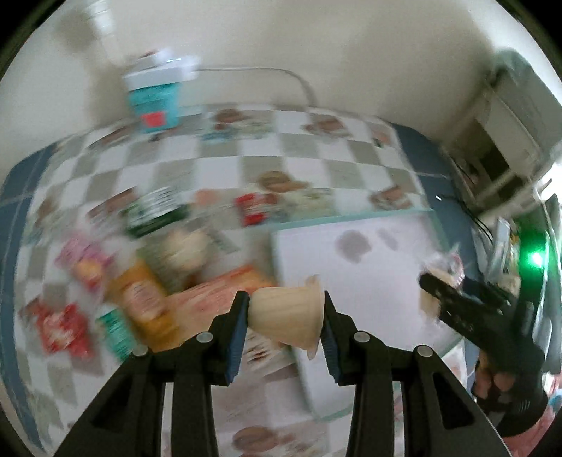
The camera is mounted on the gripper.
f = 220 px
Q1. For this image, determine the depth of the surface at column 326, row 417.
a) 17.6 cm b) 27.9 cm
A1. a)

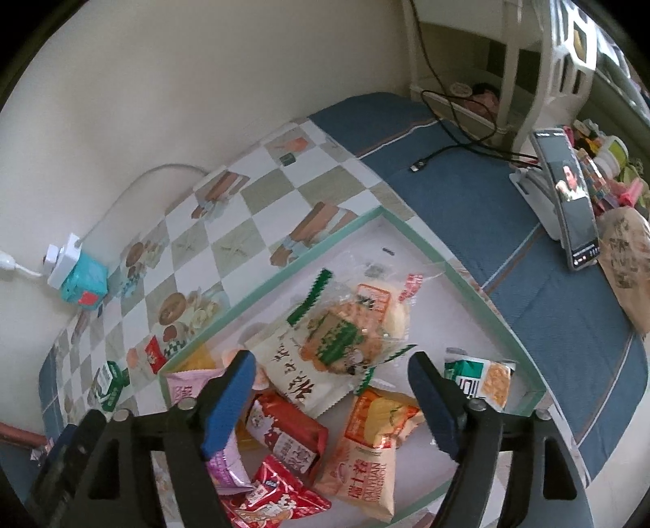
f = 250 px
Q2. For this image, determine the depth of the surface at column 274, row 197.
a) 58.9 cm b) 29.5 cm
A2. b)

